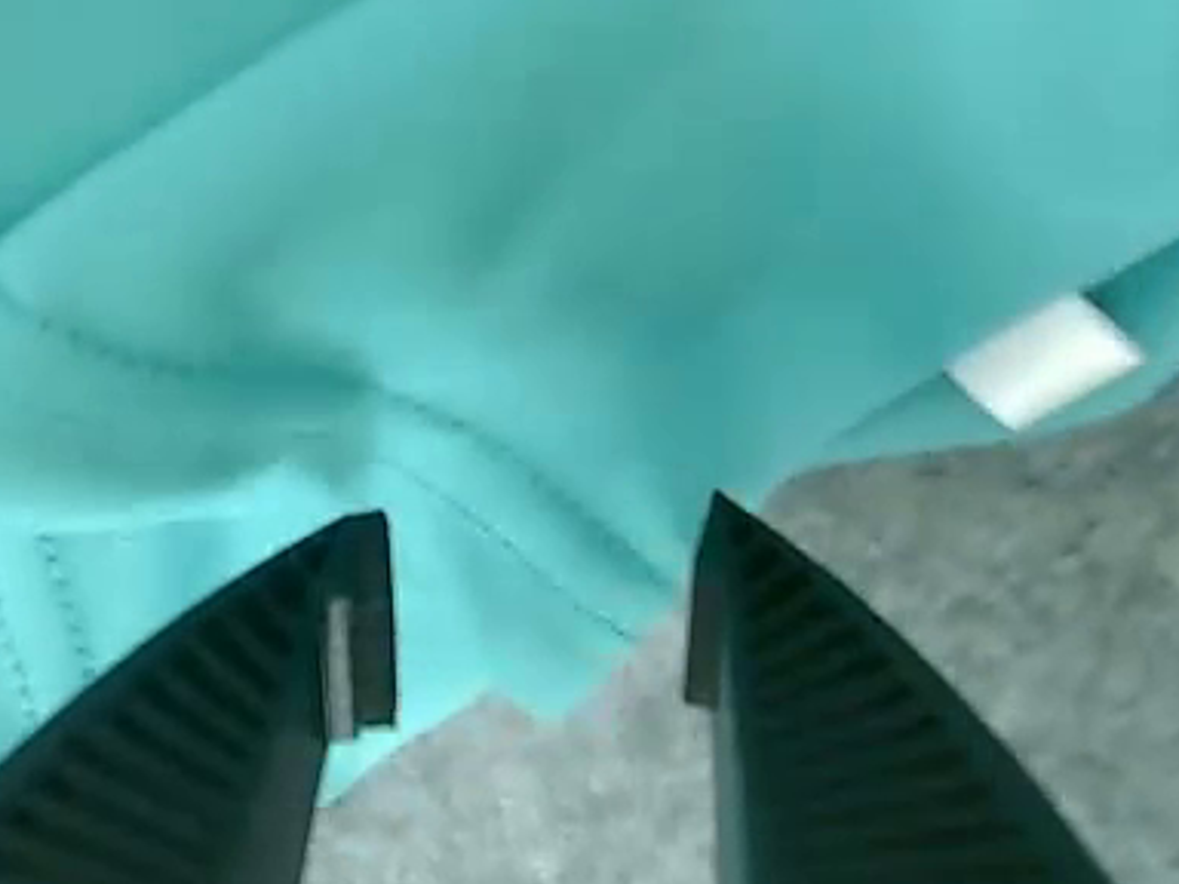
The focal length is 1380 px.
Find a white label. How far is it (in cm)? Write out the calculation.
Pixel: (1039, 357)
Opposite edges: (975, 401), (1111, 324)
Apparent size = sqrt((1111 - 975)^2 + (401 - 324)^2) = 156 px
Real size ≈ 1.4 cm
Distance from the camera = focal length * real size / apparent size = 1380 * 1.4 / 156 = 12.4 cm
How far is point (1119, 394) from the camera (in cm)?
14.3
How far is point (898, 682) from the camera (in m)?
0.101
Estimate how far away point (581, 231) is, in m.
0.131
